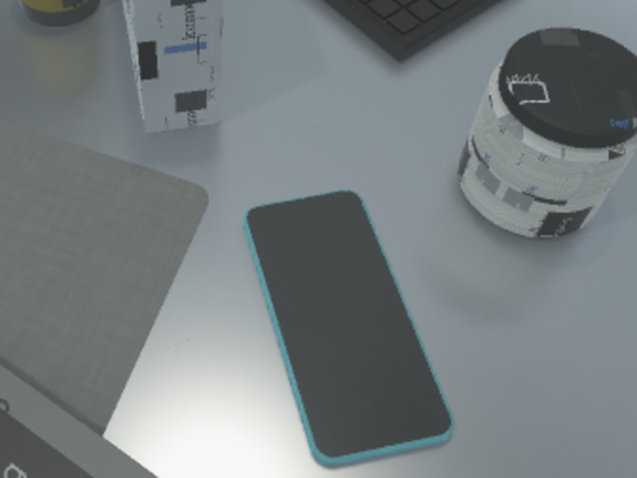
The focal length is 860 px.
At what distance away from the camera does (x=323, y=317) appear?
1.592 ft

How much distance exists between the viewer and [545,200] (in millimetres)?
498

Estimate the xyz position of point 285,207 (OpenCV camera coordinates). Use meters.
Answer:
(-0.020, -0.019, 0.519)

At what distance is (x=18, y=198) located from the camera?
0.511 meters

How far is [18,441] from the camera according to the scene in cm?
39.9

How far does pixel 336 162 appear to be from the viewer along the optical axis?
0.551 meters

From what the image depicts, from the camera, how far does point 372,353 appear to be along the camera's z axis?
1.569 feet

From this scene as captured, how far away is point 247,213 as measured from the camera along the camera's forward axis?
514 mm

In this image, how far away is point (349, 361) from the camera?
47.4 centimetres

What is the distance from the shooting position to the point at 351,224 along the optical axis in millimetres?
518
